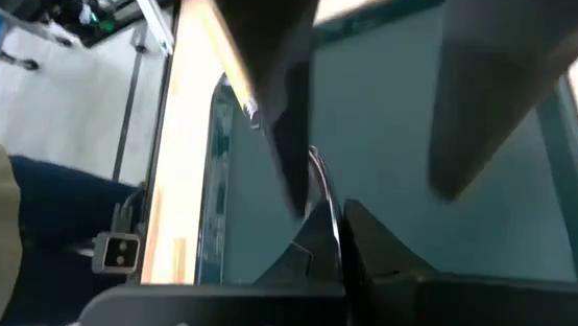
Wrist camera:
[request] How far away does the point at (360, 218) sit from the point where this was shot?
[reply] ~0.088 m.
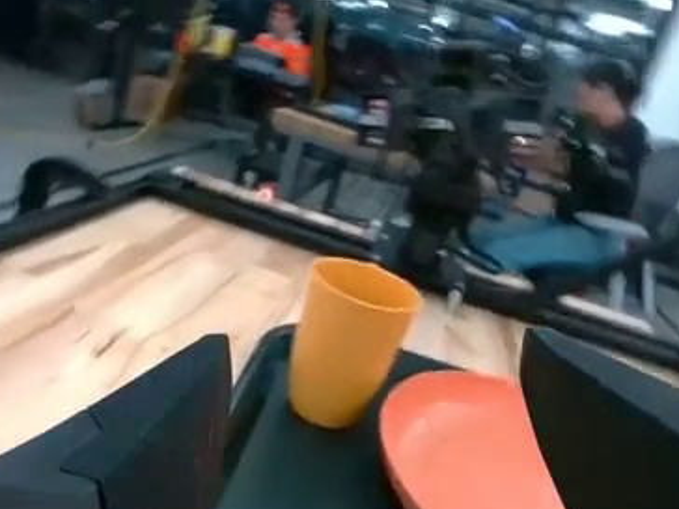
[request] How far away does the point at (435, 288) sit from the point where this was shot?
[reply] ~0.765 m.
